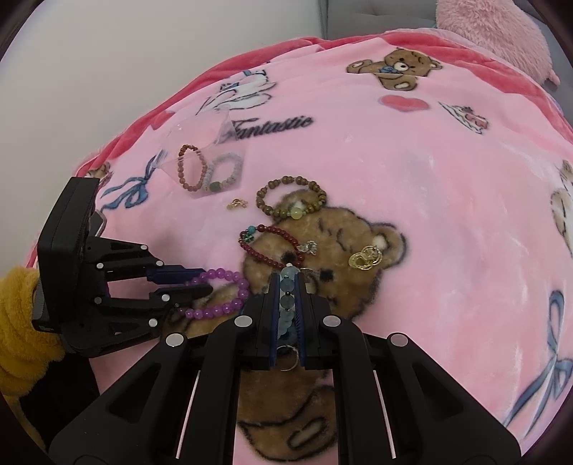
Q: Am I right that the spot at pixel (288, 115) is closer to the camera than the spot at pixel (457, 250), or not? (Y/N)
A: N.
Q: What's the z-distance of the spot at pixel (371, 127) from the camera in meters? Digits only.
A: 0.253
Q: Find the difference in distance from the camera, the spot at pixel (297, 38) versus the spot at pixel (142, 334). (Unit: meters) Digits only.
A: 0.490
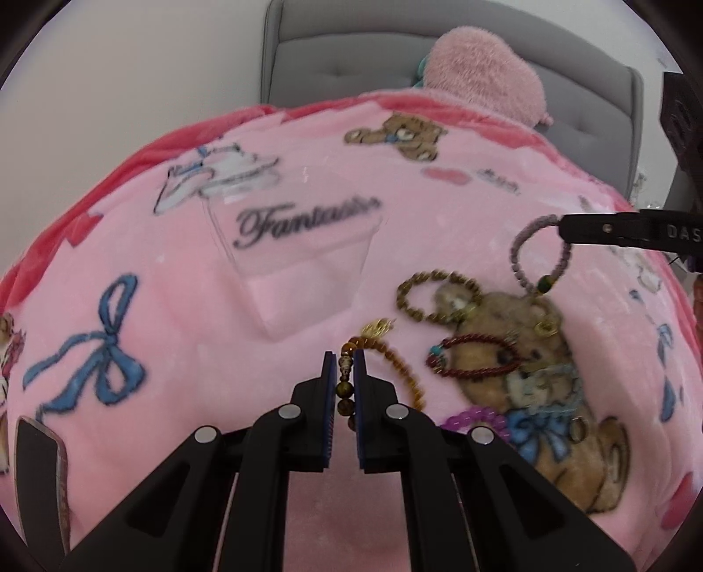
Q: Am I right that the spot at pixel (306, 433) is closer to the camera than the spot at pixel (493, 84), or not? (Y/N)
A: Y.
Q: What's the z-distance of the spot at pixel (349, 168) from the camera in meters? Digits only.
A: 0.361
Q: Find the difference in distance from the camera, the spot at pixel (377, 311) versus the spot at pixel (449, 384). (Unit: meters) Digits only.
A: 0.042
